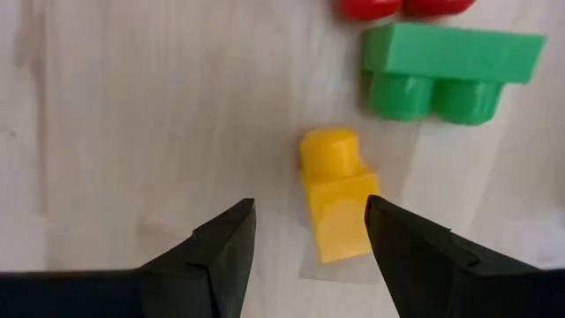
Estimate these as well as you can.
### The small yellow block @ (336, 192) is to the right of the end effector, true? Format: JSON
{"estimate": true}

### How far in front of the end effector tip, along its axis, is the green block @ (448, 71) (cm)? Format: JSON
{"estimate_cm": 3.2}

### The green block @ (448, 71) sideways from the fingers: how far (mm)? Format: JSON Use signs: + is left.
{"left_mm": -60}

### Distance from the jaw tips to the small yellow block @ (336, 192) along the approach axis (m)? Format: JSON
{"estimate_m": 0.023}

